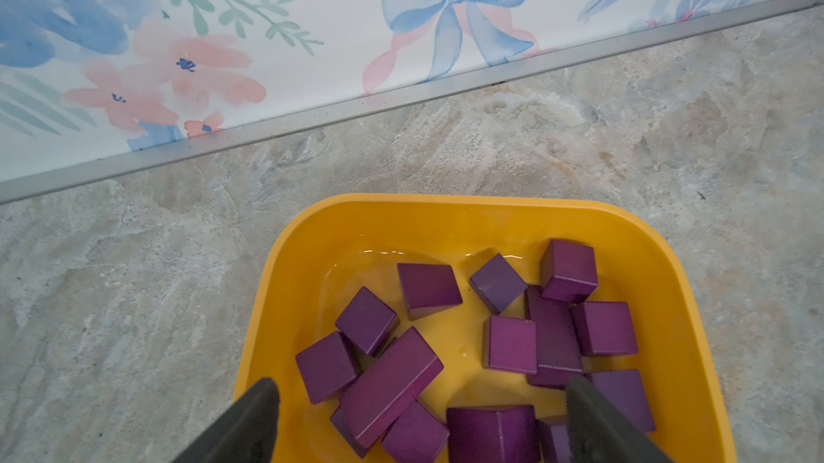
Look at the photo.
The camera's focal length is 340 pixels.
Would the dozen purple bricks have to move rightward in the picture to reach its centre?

No.

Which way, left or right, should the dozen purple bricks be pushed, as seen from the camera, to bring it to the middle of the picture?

Left.

